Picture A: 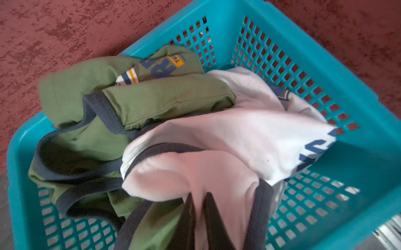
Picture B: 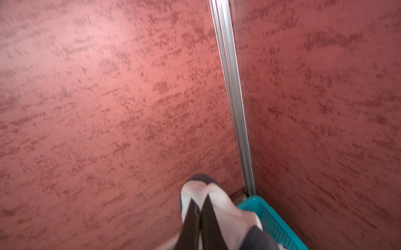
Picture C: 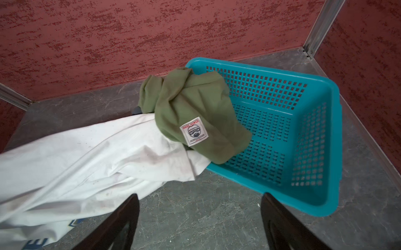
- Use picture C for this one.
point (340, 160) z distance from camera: 21.8 cm
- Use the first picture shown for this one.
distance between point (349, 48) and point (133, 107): 24.6 cm
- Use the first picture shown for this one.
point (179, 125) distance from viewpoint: 14.2 cm
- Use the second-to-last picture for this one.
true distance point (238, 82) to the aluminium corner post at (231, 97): 4.8 cm
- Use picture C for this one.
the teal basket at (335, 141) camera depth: 23.1 cm
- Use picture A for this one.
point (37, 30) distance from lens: 18.6 cm
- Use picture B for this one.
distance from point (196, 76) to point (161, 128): 16.9 cm
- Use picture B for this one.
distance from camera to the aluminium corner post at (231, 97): 44.8 cm
